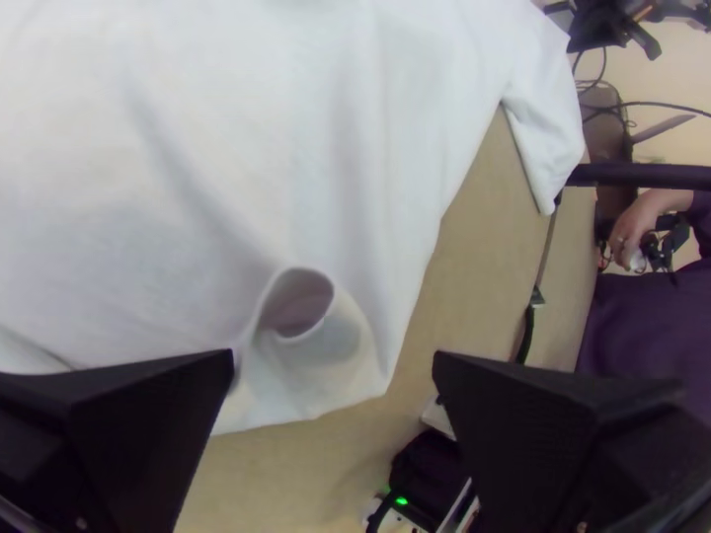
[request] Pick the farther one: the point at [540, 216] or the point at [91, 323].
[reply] the point at [540, 216]
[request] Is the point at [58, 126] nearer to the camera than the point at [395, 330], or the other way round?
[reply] the point at [58, 126]
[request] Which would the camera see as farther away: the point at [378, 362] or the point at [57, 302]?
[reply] the point at [378, 362]
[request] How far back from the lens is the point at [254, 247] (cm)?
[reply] 13.3 centimetres
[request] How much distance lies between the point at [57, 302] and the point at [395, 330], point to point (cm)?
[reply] 13.8 centimetres
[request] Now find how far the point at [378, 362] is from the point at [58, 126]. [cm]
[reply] 16.2 centimetres
